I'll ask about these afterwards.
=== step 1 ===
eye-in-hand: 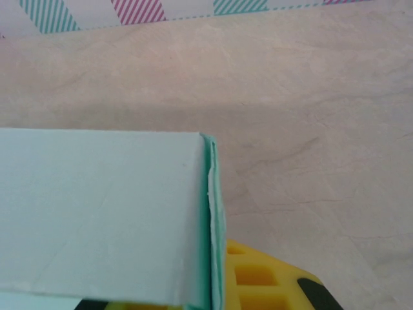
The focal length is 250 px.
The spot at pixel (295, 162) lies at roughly 25.8 cm from the camera.
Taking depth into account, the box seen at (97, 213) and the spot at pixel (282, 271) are 4.8 cm apart.
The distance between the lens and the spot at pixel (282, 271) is 6.6 cm.
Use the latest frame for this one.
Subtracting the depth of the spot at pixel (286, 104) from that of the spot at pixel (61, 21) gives 17.4 cm.
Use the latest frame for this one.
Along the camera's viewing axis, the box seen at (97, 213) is 5.0 cm out.
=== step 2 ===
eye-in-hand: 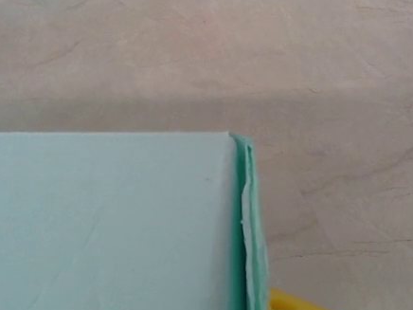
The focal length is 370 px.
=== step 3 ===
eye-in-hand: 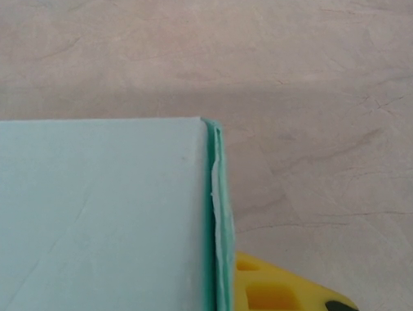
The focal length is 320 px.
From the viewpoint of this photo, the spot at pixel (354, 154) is 25.0 cm away.
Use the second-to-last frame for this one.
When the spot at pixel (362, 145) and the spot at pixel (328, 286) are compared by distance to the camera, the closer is the spot at pixel (328, 286).
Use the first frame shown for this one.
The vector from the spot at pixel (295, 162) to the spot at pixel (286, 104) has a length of 7.9 cm.
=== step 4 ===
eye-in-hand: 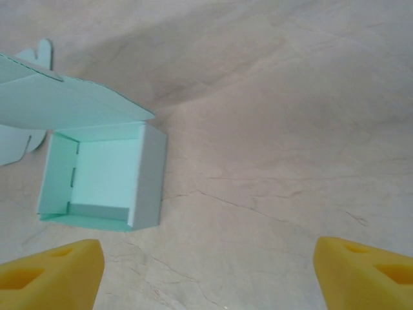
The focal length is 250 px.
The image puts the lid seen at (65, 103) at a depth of 21.6 cm.
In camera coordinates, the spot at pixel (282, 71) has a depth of 24.3 cm.
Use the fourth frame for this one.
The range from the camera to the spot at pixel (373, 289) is 6.2 cm.
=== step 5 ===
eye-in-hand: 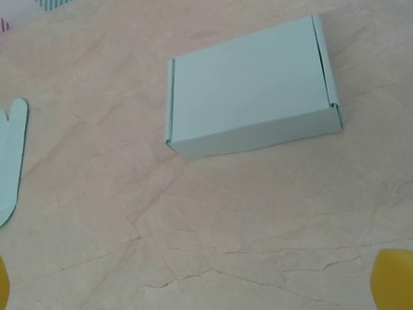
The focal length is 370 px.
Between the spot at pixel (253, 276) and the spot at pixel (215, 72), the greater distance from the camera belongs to the spot at pixel (215, 72).
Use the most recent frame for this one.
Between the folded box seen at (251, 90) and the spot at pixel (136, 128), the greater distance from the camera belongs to the spot at pixel (136, 128).
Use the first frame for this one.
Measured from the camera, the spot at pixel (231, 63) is 35.1 cm away.
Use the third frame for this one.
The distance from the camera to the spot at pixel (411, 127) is 25.2 cm.
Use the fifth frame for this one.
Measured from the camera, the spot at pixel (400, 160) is 29.3 cm away.
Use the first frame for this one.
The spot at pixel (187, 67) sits 36.1 cm from the camera.
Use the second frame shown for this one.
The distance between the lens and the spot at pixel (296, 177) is 26.1 cm.
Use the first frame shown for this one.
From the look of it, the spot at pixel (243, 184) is 25.6 cm from the camera.
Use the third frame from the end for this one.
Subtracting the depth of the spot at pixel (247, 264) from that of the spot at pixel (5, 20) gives 36.4 cm.
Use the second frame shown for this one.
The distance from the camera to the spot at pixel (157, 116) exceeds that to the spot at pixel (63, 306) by 28.1 cm.
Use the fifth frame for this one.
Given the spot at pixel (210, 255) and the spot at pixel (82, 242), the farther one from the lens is the spot at pixel (82, 242).
